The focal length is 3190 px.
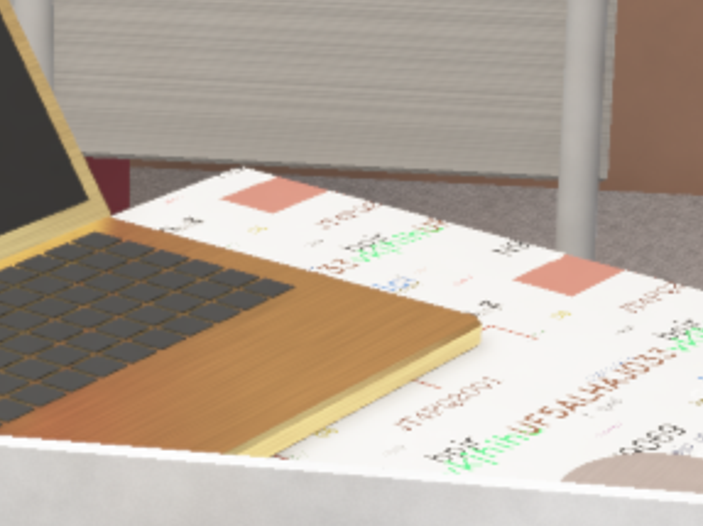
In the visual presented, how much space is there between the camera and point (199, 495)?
941 millimetres

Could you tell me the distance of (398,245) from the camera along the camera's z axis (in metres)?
1.465

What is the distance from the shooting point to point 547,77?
2187 mm

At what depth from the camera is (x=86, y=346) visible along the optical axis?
1.306m

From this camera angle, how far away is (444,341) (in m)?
1.325

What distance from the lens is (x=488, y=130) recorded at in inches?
86.77
